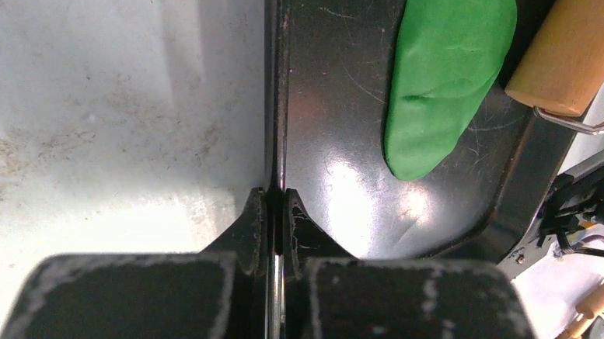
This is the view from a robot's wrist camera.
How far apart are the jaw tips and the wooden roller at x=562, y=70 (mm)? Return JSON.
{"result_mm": 168}
